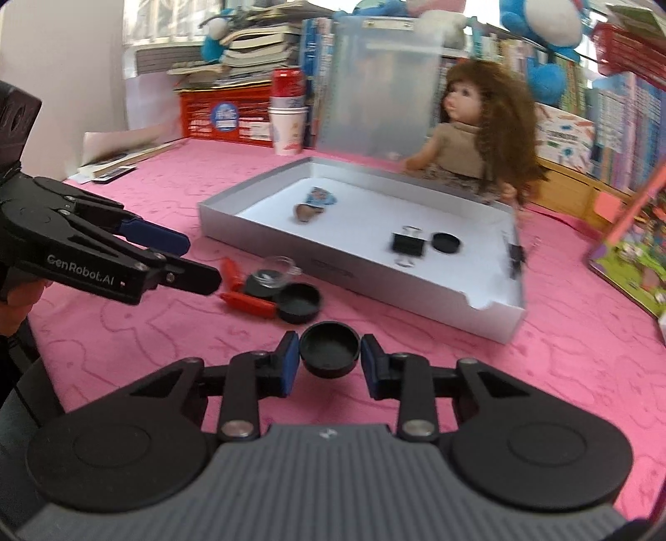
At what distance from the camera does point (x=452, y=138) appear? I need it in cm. 41.5 cm
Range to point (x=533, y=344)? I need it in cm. 20.0 cm
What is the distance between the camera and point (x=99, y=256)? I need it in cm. 11.0 cm
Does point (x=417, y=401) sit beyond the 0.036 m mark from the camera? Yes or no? Yes
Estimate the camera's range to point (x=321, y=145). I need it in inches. 24.3 in
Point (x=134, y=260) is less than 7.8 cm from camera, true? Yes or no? No
